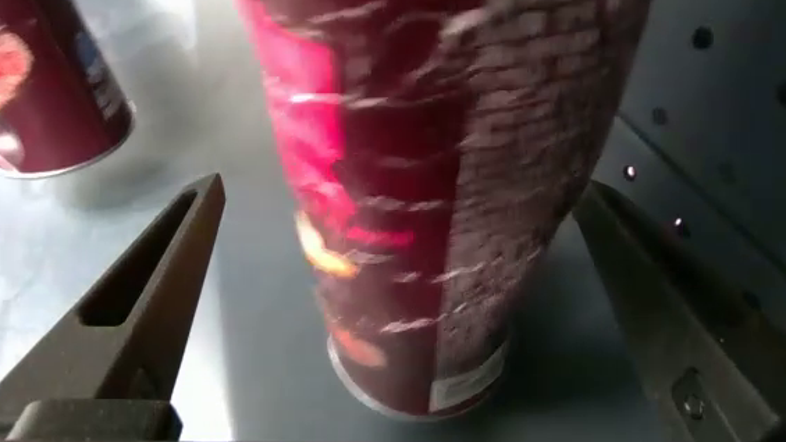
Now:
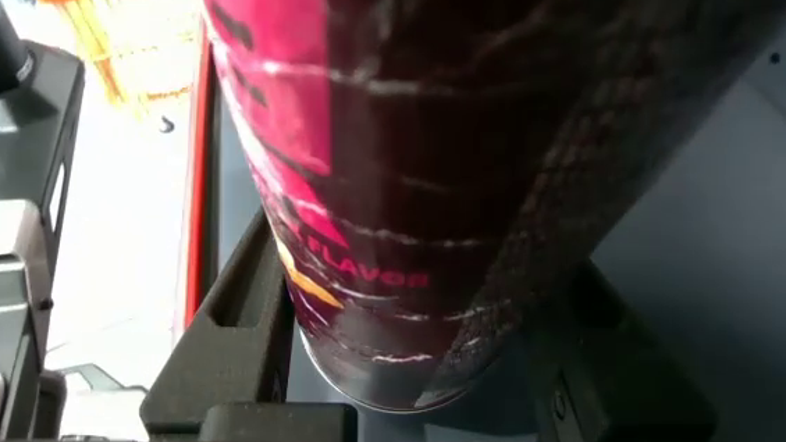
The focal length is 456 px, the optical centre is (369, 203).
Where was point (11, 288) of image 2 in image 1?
out of view
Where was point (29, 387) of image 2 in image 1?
out of view
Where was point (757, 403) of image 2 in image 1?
out of view
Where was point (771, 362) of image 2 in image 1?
out of view
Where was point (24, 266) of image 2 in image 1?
out of view
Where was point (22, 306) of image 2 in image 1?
out of view
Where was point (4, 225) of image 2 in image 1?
out of view
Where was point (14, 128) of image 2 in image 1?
out of view
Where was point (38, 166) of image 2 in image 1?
out of view
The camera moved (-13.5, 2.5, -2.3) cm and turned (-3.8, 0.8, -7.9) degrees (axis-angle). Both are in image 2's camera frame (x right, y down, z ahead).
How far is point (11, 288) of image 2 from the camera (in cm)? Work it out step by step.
Match in image 1: out of view, so can't triangulate
Depth ≈ 32.9 cm
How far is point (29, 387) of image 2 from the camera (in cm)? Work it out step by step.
Match in image 1: out of view, so can't triangulate
Depth ≈ 31.3 cm
